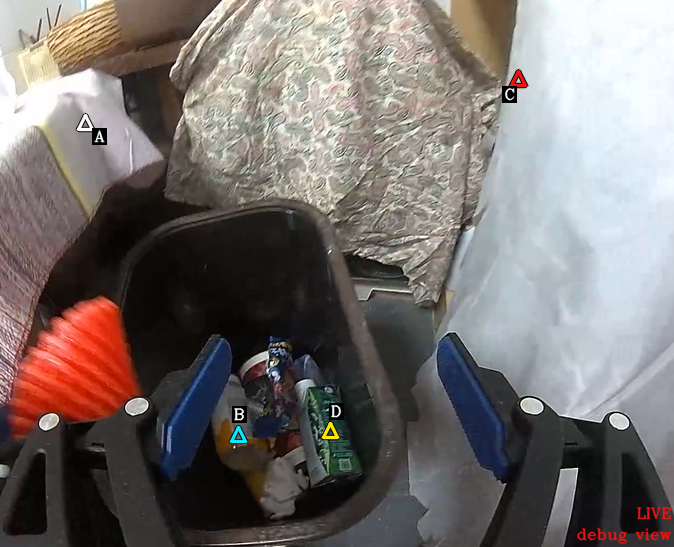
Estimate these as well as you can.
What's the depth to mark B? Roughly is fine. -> Approx. 35 cm
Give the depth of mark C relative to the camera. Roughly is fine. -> Approx. 23 cm
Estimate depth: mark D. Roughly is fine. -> Approx. 35 cm
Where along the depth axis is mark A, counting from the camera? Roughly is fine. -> Approx. 22 cm
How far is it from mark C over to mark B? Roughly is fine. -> Approx. 47 cm
